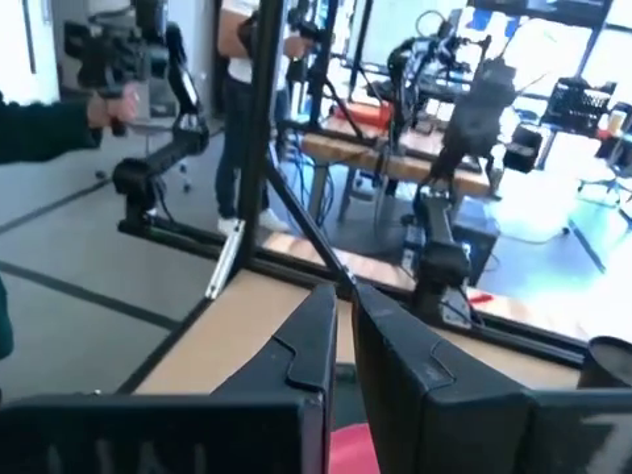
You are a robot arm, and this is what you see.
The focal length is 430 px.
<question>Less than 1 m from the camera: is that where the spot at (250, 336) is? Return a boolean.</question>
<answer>true</answer>
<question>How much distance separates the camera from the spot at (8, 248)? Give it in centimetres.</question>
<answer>roughly 237.1 cm</answer>
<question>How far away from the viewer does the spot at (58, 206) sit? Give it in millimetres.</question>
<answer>roughly 2921 mm</answer>
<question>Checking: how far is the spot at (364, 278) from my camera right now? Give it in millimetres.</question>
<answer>roughly 913 mm</answer>
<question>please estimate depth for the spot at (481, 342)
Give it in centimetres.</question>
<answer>roughly 80.5 cm</answer>
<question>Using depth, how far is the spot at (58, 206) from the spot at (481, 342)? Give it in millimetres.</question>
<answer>roughly 2994 mm</answer>
